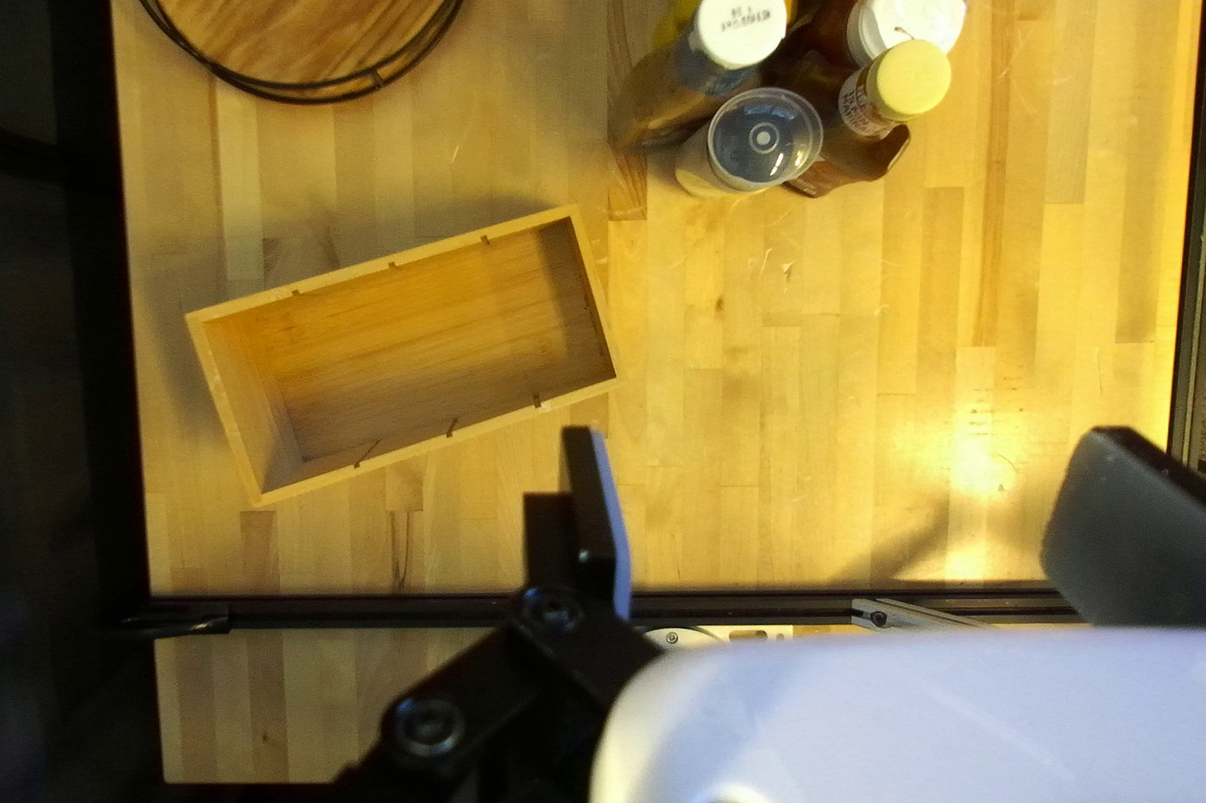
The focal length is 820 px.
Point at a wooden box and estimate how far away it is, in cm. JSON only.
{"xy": [405, 352], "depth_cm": 60.2}
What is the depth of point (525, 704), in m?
0.10
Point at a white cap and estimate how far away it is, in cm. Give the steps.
Position in the image: (742, 8)
Endpoints: (694, 20), (786, 20)
Apparent size = 786 − 694 = 92 px
True size ≈ 4.1 cm
Depth = focal length × true size / apparent size = 820 × 4.1 / 92 = 36.5 cm
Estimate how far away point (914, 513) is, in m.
0.61
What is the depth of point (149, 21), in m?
0.58
